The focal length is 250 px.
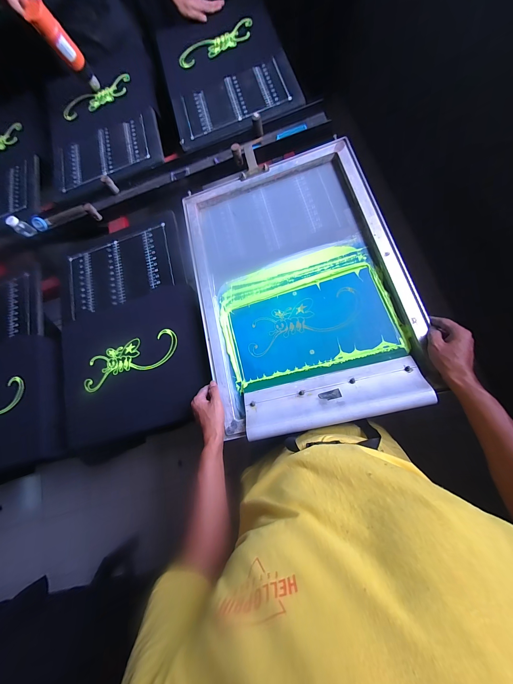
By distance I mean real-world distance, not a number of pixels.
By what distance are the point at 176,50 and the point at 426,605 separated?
141.1 centimetres

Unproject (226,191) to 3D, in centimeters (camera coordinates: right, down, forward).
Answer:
(-8.2, -40.8, 66.9)

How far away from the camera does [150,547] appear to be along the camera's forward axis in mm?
1319

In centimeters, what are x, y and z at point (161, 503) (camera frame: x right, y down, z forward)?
(-54.2, 91.9, 140.6)

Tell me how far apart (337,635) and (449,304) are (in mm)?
1491

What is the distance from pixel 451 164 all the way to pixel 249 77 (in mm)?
888

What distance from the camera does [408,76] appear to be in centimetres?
107.0

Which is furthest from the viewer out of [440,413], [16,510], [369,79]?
[16,510]

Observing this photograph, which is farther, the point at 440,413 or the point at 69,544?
the point at 69,544

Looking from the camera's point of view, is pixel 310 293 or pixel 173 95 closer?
pixel 310 293

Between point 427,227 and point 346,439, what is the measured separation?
136.2cm

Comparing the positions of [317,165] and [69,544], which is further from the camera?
[69,544]

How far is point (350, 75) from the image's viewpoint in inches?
49.21

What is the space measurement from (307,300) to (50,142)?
1.090 meters

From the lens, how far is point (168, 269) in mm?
695

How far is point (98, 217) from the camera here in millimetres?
736

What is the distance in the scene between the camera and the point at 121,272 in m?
0.715

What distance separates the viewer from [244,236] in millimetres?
664

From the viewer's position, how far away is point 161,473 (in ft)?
4.683

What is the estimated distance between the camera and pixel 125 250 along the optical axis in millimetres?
723

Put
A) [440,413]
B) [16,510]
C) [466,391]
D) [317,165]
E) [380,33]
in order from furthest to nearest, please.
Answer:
[16,510] > [380,33] > [317,165] > [440,413] > [466,391]

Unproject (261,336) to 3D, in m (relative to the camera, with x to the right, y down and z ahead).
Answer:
(0.013, -0.014, 0.582)

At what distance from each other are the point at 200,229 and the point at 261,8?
2.709ft
